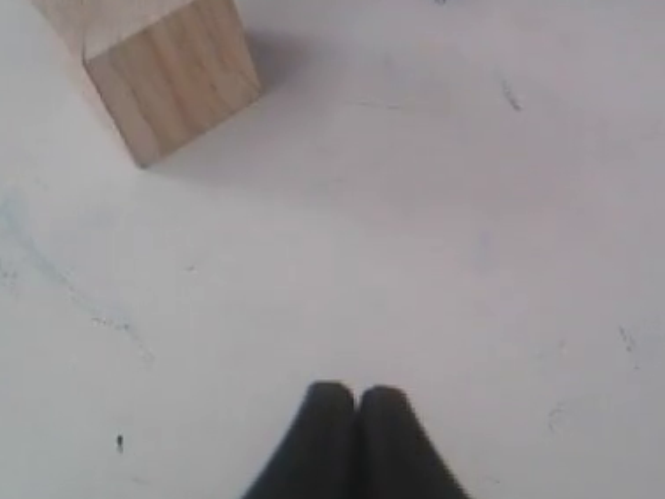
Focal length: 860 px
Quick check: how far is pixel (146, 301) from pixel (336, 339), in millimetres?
Approx. 72 millimetres.
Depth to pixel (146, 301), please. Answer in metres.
Approx. 0.32 metres.
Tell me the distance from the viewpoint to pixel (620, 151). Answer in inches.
Approx. 13 inches.
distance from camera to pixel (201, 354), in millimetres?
Approx. 301 millimetres.
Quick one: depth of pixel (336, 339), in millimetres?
Approx. 297 millimetres.
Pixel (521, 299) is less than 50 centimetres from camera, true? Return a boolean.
True
